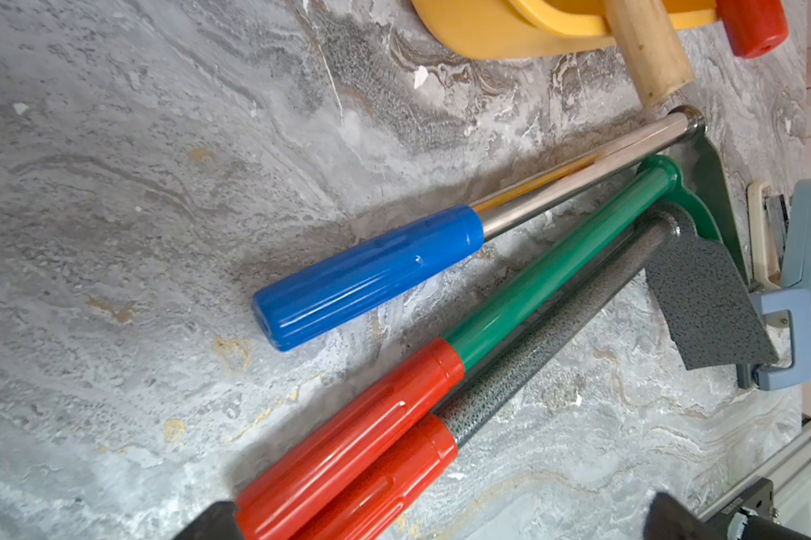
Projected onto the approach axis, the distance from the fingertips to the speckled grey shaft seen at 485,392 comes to 10.6 centimetres.
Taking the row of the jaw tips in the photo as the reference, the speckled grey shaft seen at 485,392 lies above it.
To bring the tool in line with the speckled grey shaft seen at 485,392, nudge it right.
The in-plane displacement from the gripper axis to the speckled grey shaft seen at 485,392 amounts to 2.4 centimetres right and 5.9 centimetres down.
